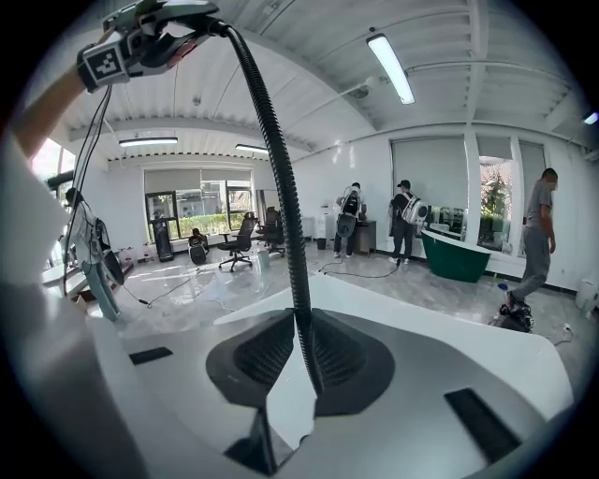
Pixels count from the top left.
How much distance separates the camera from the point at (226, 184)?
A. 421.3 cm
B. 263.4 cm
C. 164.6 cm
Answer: A
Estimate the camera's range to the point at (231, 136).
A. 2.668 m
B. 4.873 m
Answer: A
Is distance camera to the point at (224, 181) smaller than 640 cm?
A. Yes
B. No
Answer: A
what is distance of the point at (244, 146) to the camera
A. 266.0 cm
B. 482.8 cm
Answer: A
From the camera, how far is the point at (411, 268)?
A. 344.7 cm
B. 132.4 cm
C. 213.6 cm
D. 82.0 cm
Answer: C
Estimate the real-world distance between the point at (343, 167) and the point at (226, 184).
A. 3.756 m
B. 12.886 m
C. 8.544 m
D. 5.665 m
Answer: A
